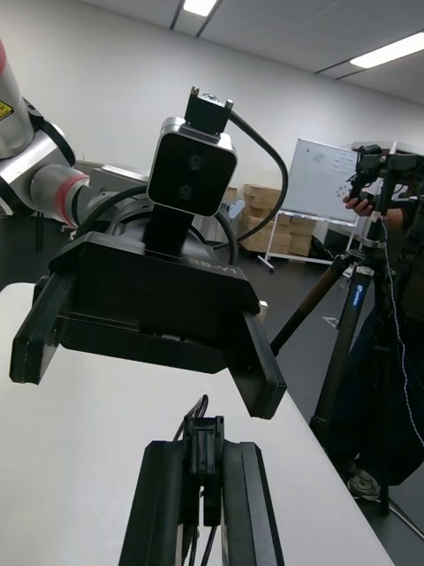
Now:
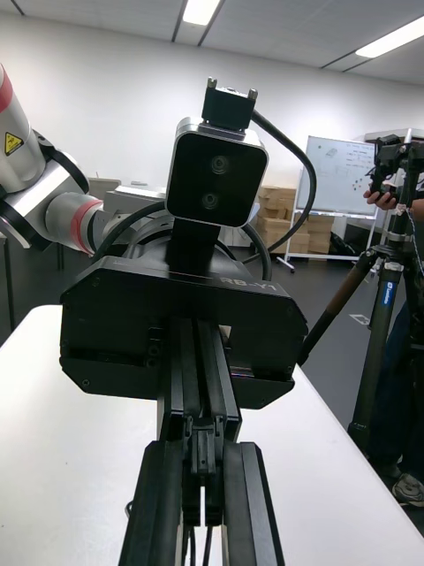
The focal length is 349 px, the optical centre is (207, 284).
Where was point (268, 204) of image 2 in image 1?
[254, 203]
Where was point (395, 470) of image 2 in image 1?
[351, 466]
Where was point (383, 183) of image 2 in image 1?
[362, 190]
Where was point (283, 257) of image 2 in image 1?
[263, 257]
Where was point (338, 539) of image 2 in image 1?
[288, 517]
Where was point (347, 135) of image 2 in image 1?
[336, 142]
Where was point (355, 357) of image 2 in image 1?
[324, 358]
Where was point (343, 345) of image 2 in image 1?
[314, 346]
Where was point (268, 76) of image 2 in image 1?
[263, 75]
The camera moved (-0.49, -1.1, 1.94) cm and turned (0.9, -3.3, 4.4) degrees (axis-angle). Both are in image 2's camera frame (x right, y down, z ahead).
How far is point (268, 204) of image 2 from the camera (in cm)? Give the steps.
In image 1: (254, 203)
Lens distortion: small
With the camera's turn undone = (254, 203) rotated by (-0.9, 3.3, -4.4) degrees = (268, 204)
Parallax in x = 268 - 268 = 0 px, too small to triangulate
Depth by eye: about 496.2 cm
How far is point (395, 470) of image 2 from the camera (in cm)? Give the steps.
In image 1: (351, 466)
Lens distortion: small
With the camera's turn undone = (351, 466) rotated by (-0.9, 3.3, -4.4) degrees = (391, 465)
Parallax in y = 465 - 470 = -5 px, too small to triangulate
Depth by eye: about 145.3 cm
